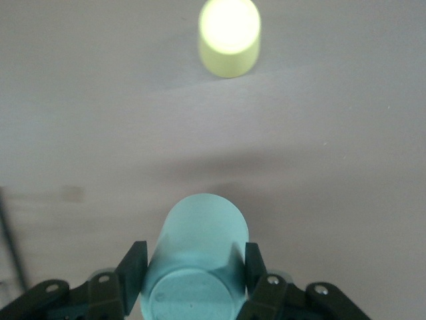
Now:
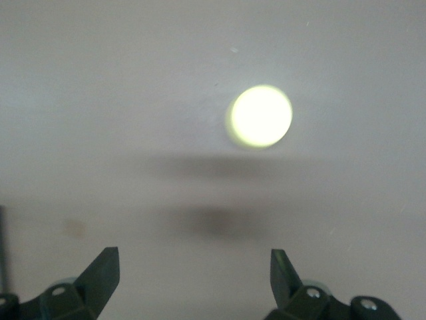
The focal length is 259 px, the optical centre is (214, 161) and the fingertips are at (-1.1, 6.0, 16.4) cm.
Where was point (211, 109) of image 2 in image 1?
[184, 43]
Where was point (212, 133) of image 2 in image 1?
[190, 68]
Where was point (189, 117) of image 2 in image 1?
[165, 57]
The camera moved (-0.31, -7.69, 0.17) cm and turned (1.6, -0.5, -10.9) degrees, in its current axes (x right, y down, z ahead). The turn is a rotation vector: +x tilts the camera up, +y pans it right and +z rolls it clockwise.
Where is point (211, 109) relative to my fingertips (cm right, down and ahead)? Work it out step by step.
Same point in image 1: (184, 43)
Lens distortion: small
Corrected for the turn = (184, 43) rotated by (-1.6, 0.5, 10.9) degrees = (208, 48)
Disparity in y = 48 - 109 = -61 px
Pixels from centre = 48 - 161 = -113 px
Depth = (focal length * move down - pixels from centre * move ahead) / disparity = (259 * (-7.69) - (-113) * 0.17) / (-61) = (-1991.71 - (-19.21)) / (-61) = -1972.5 / (-61) = 32.3 cm
Right of the camera = (x - centre x) * depth / focal length = (211 - 214) * 32.3 / 259 = -0.4 cm
Down from the camera = (y - centre y) * depth / focal length = (109 - 161) * 32.3 / 259 = -6.5 cm
From the fingertips = (right, down, depth) - fingertips = (-0.4, -6.5, 32.3) - (-1.1, 6.0, 16.4) = (0.7, -12.5, 15.9) cm
Would closing now pinch that exact spot? no
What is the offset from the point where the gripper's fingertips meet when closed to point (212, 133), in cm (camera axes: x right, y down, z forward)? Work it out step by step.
Same point in image 1: (190, 68)
Lens distortion: small
Corrected for the turn = (190, 68) rotated by (-1.6, 0.5, 10.9) degrees = (210, 73)
Disparity in y = 73 - 133 = -60 px
Pixels from centre = 73 - 161 = -88 px
Depth = (focal length * move down - pixels from centre * move ahead) / disparity = (259 * (-7.69) - (-88) * 0.17) / (-60) = (-1991.71 - (-14.96)) / (-60) = -1976.75 / (-60) = 32.9 cm
Right of the camera = (x - centre x) * depth / focal length = (212 - 214) * 32.9 / 259 = -0.3 cm
Down from the camera = (y - centre y) * depth / focal length = (133 - 161) * 32.9 / 259 = -3.6 cm
From the fingertips = (right, down, depth) - fingertips = (-0.3, -3.6, 32.9) - (-1.1, 6.0, 16.4) = (0.8, -9.6, 16.5) cm
Would closing now pinch that exact spot? no
